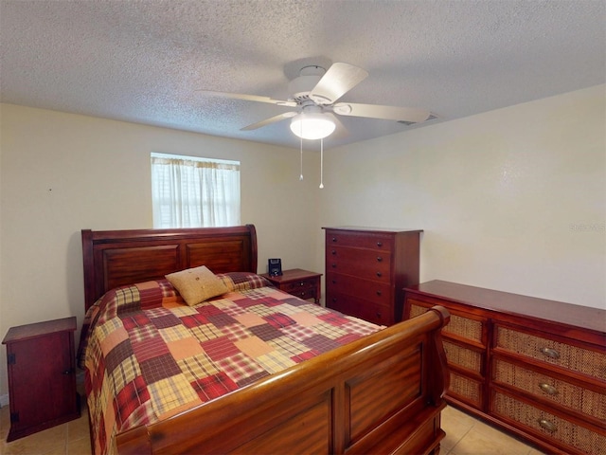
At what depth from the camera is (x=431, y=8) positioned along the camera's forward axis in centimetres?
119

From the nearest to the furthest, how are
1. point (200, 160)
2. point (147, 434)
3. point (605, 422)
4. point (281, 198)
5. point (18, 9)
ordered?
point (147, 434) → point (18, 9) → point (605, 422) → point (200, 160) → point (281, 198)

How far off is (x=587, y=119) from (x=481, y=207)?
2.94 ft

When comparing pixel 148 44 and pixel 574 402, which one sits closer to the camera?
pixel 148 44

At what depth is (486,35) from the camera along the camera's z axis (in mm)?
1383

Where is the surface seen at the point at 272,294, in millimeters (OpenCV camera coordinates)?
(-299, 648, 2807)

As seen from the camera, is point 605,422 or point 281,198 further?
point 281,198

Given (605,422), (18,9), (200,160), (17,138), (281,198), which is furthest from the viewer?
(281,198)

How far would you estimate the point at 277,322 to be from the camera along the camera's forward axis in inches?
82.7

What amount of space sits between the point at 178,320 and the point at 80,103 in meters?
1.86

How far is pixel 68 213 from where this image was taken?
2.53 m

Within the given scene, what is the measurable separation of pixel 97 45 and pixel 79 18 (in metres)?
0.21

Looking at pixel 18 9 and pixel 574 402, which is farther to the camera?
pixel 574 402

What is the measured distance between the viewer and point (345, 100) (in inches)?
87.3

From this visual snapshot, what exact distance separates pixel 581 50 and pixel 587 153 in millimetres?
850

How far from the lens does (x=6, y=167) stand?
2.26 metres

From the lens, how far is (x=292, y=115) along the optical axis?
1.68 m

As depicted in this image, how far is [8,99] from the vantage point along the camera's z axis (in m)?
2.16

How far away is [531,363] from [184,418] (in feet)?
7.18

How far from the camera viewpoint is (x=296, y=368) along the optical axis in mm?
990

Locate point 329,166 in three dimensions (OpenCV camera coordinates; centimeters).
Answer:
(37, -87, 414)

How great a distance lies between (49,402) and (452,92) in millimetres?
3716

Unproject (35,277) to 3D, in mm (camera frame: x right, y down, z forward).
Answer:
(-2229, 414, 2408)
